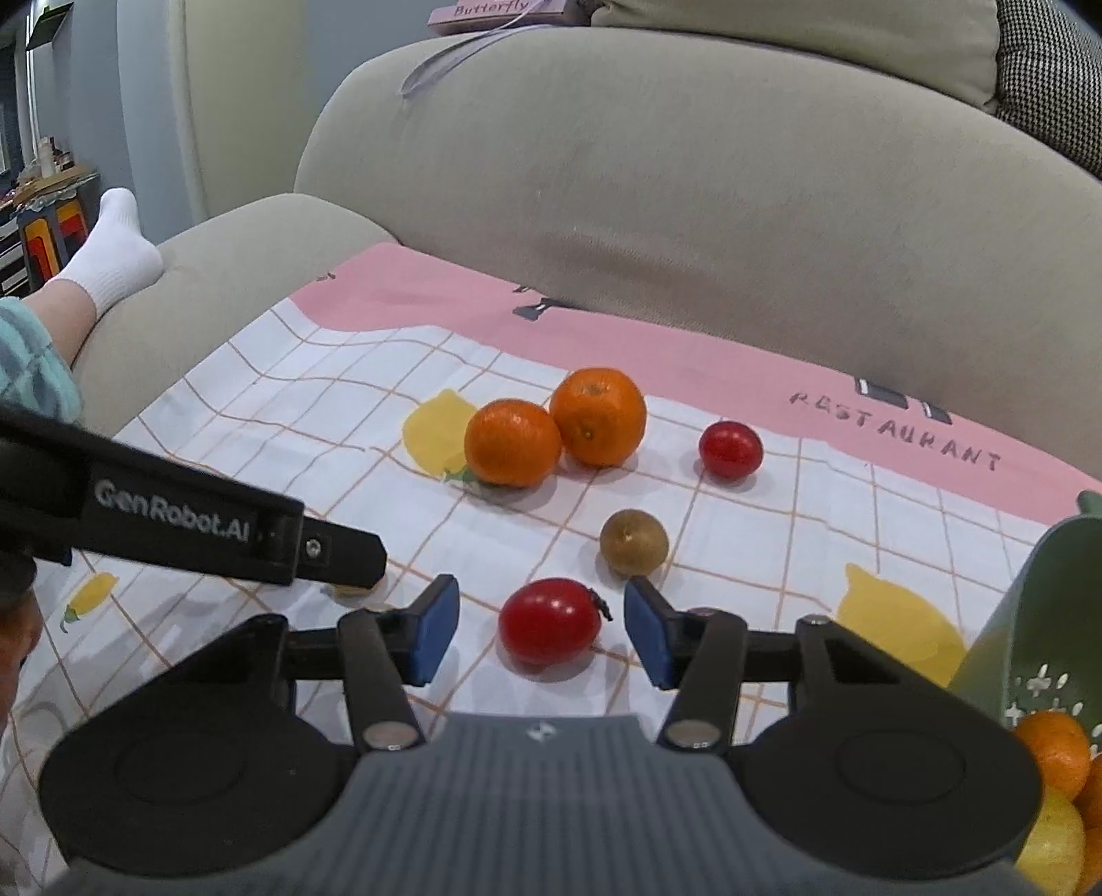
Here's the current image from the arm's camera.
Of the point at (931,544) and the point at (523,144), the point at (931,544) is lower.
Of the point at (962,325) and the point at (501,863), the point at (962,325) is lower.
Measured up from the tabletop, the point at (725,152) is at 13.3 cm.
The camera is 16.5 cm above the tabletop.
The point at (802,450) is 0.0 cm above the tabletop.
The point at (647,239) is 5.3 cm above the tabletop.
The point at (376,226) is 3.4 cm above the tabletop.
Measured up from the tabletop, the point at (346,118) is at 16.3 cm.
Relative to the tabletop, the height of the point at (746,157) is 13.3 cm.
